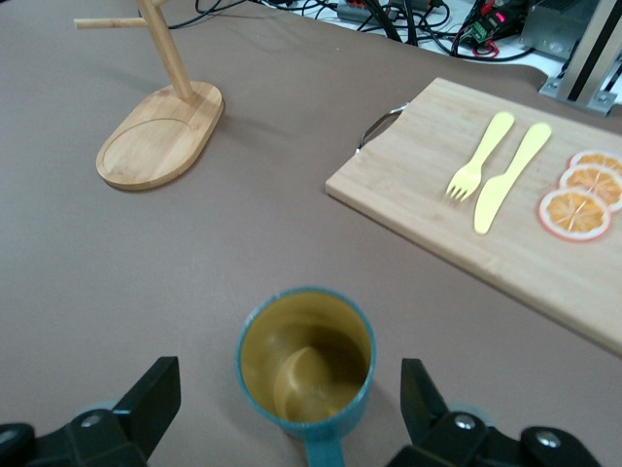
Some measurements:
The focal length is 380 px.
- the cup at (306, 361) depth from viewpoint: 30.4 centimetres
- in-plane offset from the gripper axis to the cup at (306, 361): Right 0.4 centimetres / down 5.0 centimetres
